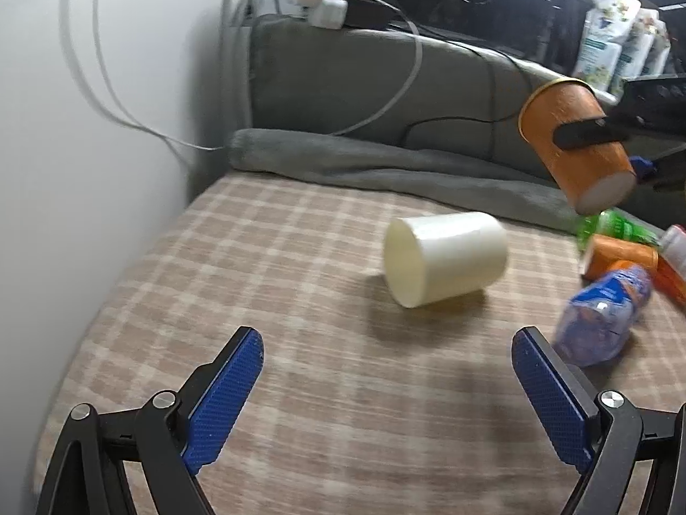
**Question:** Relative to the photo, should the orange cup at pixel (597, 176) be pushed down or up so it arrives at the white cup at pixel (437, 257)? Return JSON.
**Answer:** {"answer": "down"}

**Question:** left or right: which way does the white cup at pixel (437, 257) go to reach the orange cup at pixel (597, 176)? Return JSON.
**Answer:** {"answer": "right"}

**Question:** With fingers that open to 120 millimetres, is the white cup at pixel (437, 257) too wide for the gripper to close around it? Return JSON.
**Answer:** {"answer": false}

